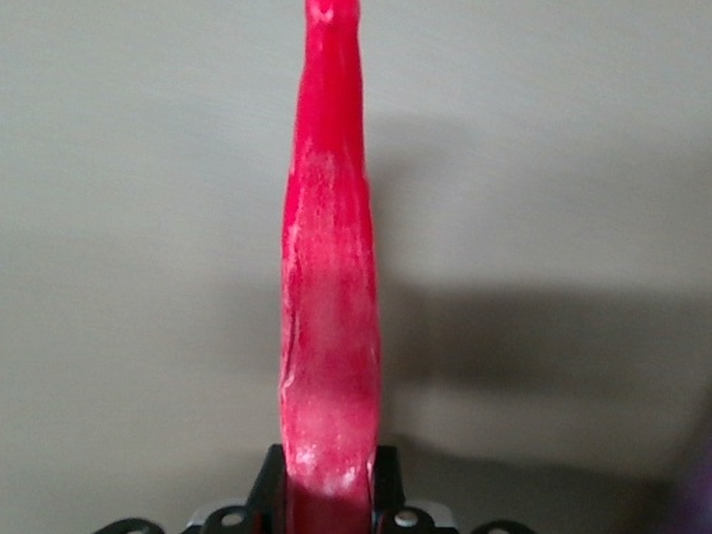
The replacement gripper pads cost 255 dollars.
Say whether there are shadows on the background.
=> Yes, there are.
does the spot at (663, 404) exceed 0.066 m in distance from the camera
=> Yes.
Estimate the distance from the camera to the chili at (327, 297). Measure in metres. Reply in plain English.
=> I'd estimate 0.115 m.
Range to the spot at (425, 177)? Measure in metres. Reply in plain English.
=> I'd estimate 0.158 m.
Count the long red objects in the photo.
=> There is one long red object.
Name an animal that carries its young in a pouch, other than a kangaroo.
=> A koala carries its young in a pouch.
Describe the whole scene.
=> A long, shiny red object, which looks like a chili pepper, stands upright in the middle of the view, held between black gripper jaws at the bottom. Behind it is a plain greyish surface with soft, dark shadows on the right. A blurry bit of purple shows at the lower right edge.
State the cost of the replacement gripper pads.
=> 255 dollars
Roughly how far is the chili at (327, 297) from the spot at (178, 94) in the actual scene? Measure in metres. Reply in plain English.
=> Around 0.090 m, point to point.
